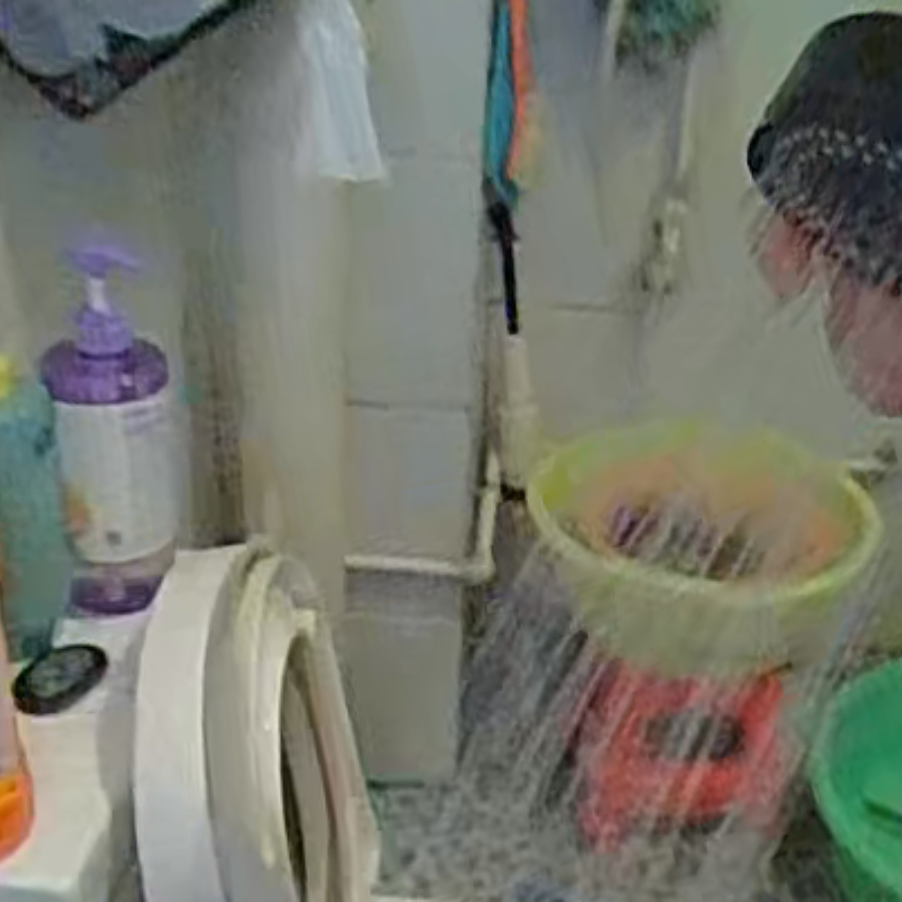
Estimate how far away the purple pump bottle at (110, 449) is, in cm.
84.9
